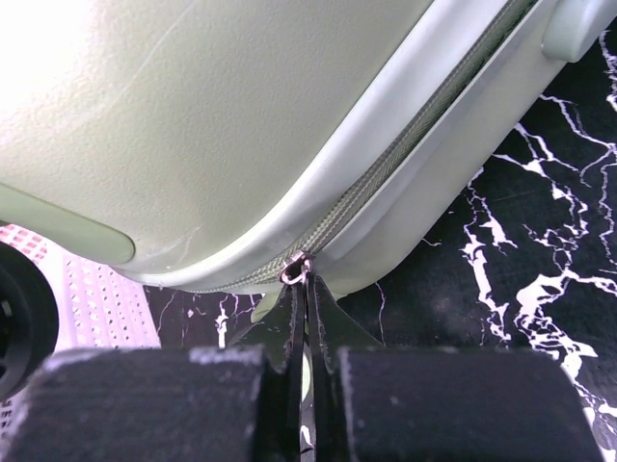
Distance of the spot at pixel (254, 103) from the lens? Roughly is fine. 9 centimetres
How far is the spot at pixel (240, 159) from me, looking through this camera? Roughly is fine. 9 centimetres
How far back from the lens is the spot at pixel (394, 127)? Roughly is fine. 11 centimetres
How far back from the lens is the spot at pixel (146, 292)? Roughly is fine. 35 centimetres
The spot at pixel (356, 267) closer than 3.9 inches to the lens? no
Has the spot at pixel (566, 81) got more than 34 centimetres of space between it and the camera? no
